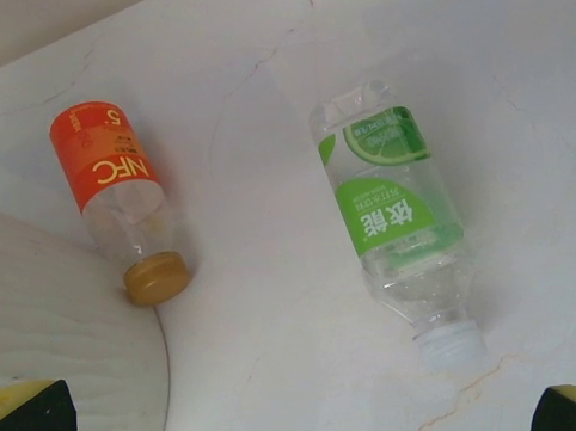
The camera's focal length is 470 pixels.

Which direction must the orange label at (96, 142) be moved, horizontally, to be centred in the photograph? Right.
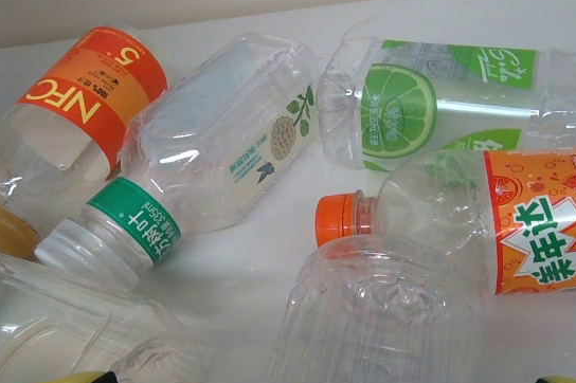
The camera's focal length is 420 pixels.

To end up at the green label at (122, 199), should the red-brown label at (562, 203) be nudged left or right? Left.
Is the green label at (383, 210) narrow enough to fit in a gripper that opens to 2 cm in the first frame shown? No.
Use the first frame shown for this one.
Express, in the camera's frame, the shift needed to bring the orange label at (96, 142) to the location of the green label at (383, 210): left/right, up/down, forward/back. 18.3 cm right / 5.2 cm down / 8.1 cm back.
